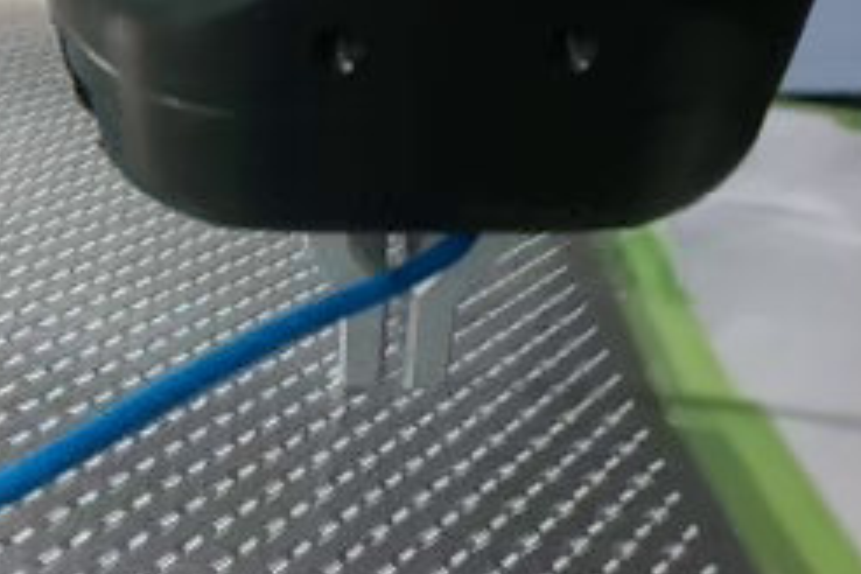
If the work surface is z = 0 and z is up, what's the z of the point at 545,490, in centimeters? 0.0 centimetres.
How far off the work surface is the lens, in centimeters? 28.4 centimetres.
